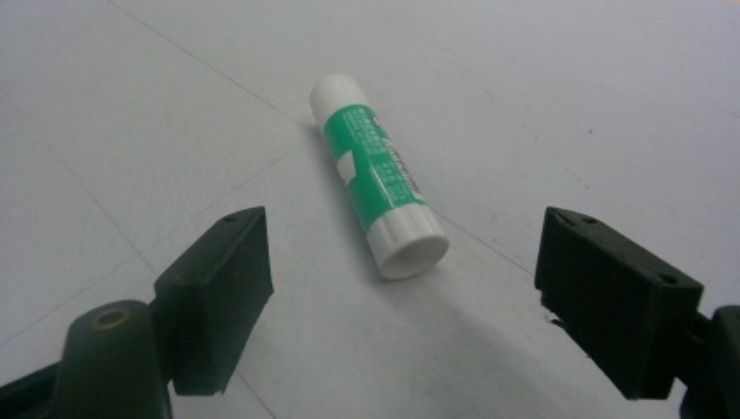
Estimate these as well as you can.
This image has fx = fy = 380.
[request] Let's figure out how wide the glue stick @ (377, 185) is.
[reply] about 2.2cm
